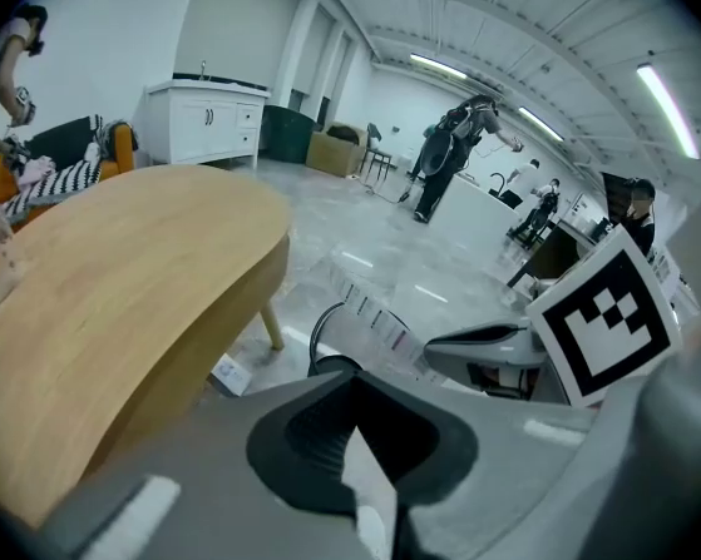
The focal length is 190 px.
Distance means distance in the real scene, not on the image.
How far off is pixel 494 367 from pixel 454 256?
1603 millimetres

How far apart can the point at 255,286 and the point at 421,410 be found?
19.1 cm

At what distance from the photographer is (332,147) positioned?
6.808 ft

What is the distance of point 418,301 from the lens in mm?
918

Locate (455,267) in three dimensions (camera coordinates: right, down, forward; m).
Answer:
(0.802, -0.095, 1.336)

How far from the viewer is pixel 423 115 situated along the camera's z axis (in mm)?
3647

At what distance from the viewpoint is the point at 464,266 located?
1.401 metres

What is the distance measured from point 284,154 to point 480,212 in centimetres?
238.9

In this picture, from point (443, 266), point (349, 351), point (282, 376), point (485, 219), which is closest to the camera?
point (282, 376)

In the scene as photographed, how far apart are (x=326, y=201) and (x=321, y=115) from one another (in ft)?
10.833

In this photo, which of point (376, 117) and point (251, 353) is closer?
point (251, 353)

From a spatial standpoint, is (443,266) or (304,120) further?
(304,120)

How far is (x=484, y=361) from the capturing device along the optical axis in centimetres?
11.5

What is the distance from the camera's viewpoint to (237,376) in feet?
1.420

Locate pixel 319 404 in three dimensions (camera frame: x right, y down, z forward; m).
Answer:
(-0.013, 0.053, 0.072)

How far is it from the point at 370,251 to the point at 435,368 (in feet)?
3.280

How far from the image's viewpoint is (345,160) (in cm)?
215.8

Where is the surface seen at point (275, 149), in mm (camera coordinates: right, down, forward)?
(-985, -1698, 2098)

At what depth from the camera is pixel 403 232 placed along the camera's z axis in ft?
4.910

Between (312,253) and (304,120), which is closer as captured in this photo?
(312,253)

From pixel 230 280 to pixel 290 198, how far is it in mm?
1419

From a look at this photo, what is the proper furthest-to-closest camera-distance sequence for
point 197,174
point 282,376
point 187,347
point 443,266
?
point 443,266
point 282,376
point 197,174
point 187,347

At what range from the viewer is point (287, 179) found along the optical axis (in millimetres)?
1704
